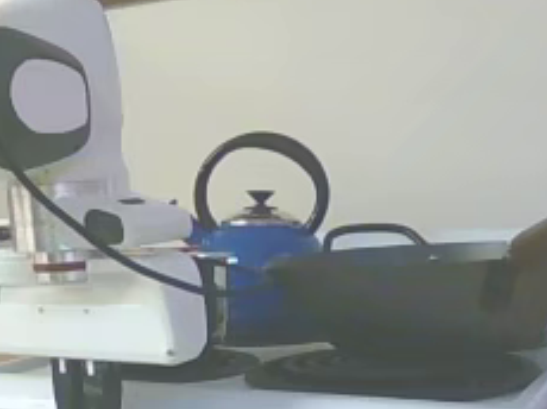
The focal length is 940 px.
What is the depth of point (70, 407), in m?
0.687
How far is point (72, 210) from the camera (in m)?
0.622
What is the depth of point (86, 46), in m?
0.624
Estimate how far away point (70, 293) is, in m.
0.664
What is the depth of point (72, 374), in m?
0.680
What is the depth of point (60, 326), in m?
0.670
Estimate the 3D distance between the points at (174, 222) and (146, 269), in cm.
4.4
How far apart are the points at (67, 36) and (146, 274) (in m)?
0.163
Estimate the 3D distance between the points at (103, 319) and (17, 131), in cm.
15.3
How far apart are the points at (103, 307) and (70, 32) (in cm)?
18.4
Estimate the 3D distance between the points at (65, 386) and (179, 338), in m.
0.119
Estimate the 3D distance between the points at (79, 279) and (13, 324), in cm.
7.9
